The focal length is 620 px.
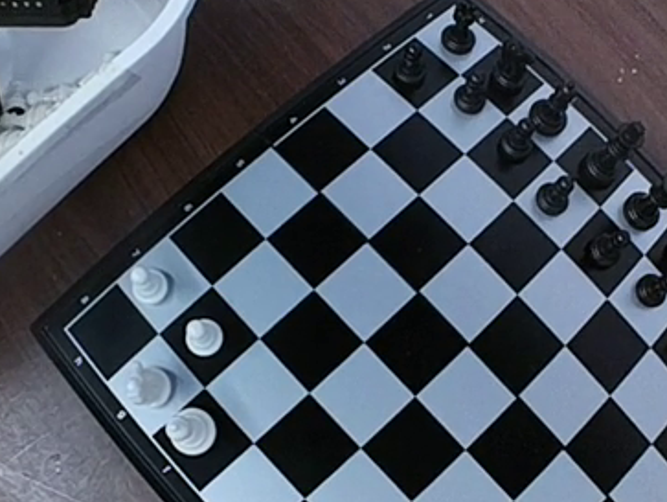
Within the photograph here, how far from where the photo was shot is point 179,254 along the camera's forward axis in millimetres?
274

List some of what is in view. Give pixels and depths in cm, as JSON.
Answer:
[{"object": "board", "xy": [421, 330], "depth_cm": 26.4}]

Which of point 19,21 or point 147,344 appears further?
point 147,344

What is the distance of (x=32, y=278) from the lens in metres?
0.287

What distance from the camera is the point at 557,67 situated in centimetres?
32.4

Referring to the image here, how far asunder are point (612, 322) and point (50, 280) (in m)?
0.269

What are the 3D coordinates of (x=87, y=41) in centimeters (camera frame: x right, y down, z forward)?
(-13.8, -12.1, 32.3)

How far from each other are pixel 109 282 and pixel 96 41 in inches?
5.76

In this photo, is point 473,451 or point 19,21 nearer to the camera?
point 19,21

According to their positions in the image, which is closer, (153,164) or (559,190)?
(559,190)

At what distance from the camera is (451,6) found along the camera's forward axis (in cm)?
31.5

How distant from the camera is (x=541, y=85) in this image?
0.301 meters

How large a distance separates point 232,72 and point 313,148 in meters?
0.071

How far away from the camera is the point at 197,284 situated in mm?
270

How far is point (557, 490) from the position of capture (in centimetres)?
24.4

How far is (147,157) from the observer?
1.001 ft

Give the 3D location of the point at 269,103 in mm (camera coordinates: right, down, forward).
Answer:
(-33, -76, 314)

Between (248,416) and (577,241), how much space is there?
0.168m
